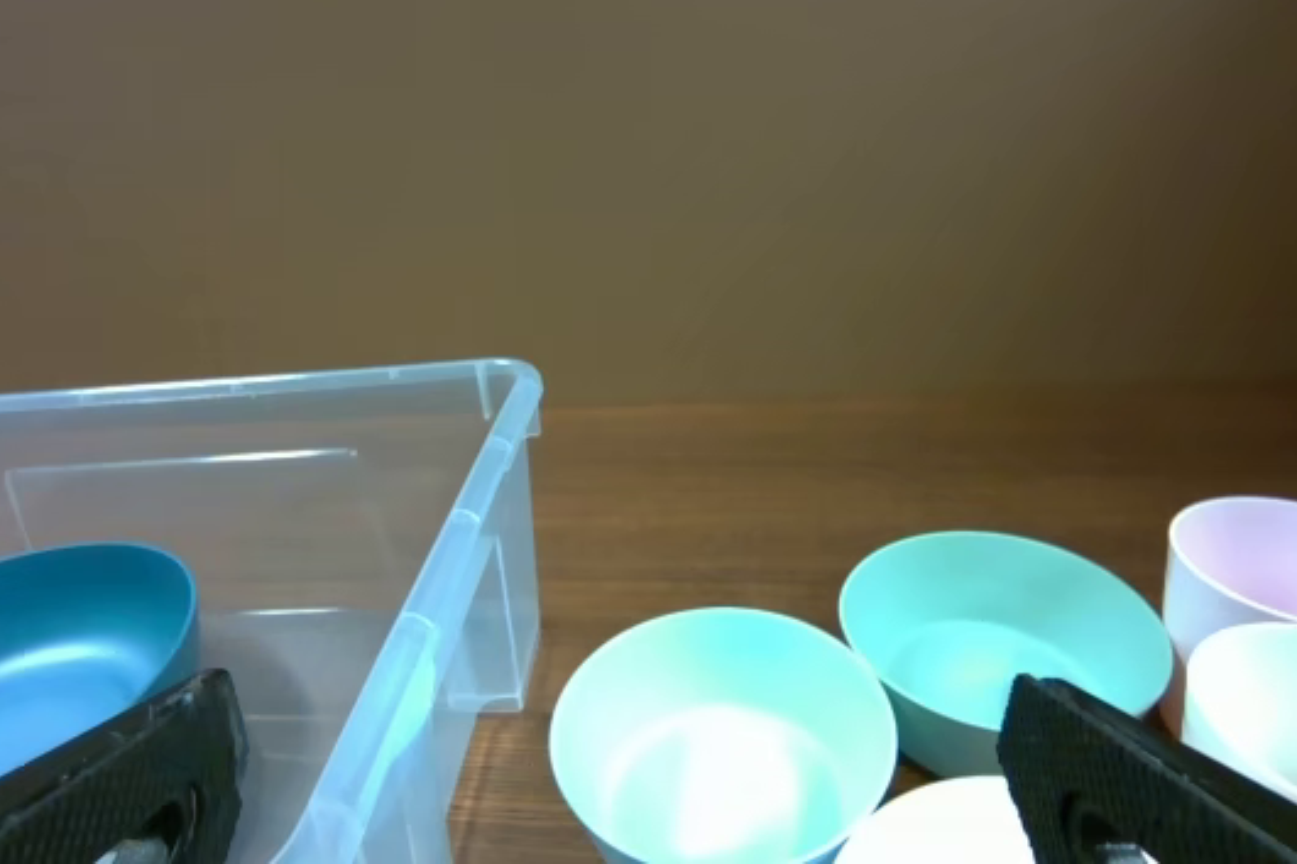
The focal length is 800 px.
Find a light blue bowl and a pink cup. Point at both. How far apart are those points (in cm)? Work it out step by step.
Light blue bowl: at (725, 725), depth ≈ 32.6 cm
Pink cup: at (1273, 559), depth ≈ 30.4 cm
Difference across the image ≈ 22.2 cm
Depth difference = 32.6 − 30.4 = 2.2 cm
Total distance = √(difference across the image² + depth difference²) = √(22.2² + 2.2²) = 22.3 cm
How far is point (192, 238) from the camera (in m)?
0.609
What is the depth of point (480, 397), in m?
0.360
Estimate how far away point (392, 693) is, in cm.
19.1
